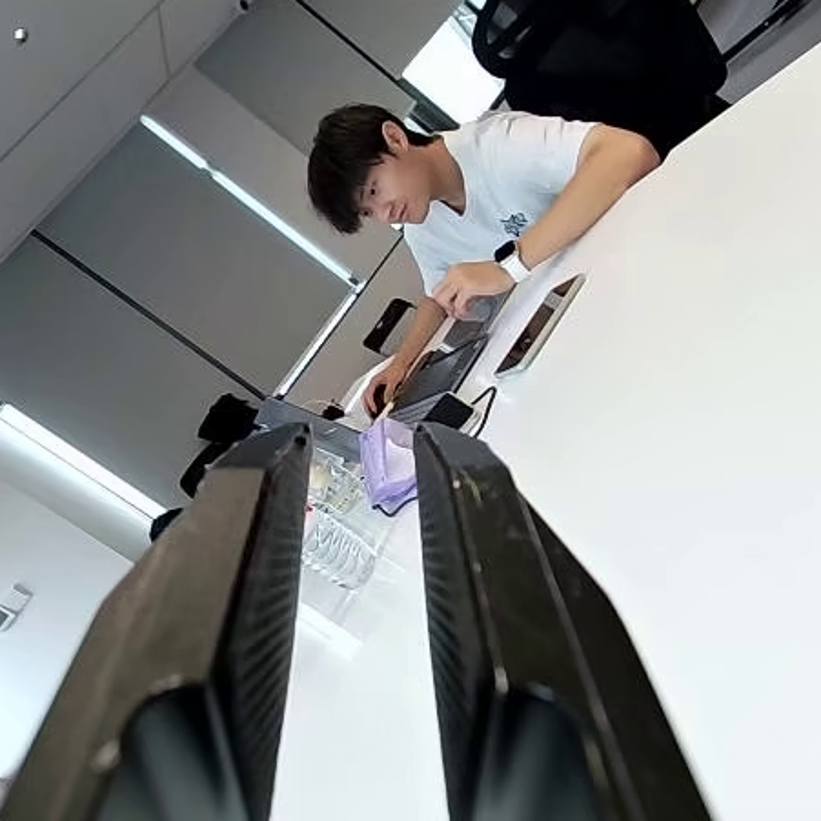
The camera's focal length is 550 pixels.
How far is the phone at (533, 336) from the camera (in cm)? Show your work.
Actual size ≈ 16.9 cm
Edge pixels: (507, 375), (573, 277)
Size in the image = √((573 - 507)² + (375 - 277)²) = 118 px
Depth = focal length × actual size / size in the image = 550 × 16.9 / 118 = 78.8 cm
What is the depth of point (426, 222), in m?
1.146
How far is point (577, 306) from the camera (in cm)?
70.1
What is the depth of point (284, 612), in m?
0.073
